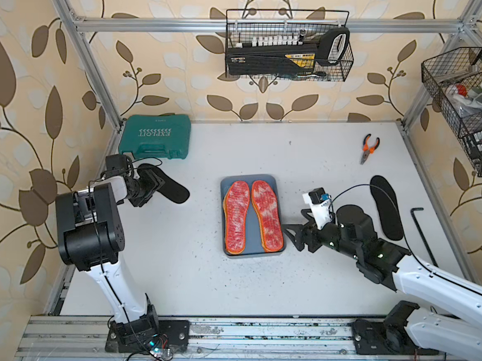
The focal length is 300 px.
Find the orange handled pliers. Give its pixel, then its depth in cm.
(367, 149), 113.1 cm
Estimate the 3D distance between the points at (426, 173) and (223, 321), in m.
0.885
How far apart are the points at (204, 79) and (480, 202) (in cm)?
95.8
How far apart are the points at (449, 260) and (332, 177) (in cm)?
40.8
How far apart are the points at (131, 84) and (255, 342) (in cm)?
92.5
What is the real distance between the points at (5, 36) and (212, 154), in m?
0.669
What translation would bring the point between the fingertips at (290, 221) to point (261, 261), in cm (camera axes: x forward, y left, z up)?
7.1, 7.5, -13.3
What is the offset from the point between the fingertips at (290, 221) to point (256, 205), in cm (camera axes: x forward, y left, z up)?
15.6, 8.6, 1.4
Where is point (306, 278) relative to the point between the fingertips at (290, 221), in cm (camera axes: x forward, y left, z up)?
4.1, -4.9, -16.9
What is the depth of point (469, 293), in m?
0.485
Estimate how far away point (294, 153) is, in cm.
112.1
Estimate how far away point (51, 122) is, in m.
0.856
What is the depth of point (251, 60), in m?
0.847
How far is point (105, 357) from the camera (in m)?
0.736
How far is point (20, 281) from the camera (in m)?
0.750
